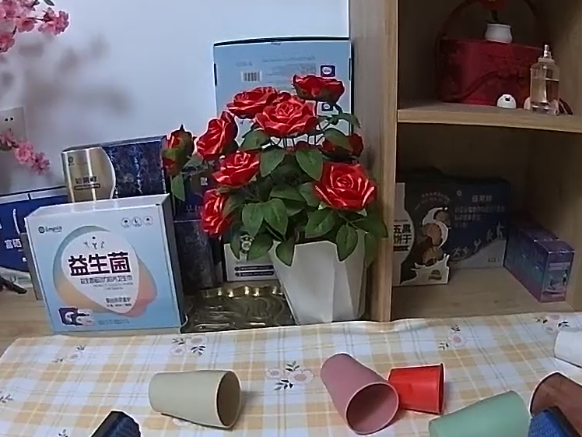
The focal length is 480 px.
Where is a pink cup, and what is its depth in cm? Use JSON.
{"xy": [375, 395], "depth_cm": 59.4}
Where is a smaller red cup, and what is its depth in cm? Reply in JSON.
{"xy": [418, 384], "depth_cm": 57.3}
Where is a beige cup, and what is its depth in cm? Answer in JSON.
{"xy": [198, 395], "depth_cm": 54.1}
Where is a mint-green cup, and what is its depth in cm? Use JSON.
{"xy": [492, 426], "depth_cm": 48.8}
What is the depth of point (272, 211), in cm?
61.3
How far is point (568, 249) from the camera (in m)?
0.88
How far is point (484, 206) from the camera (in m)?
1.02
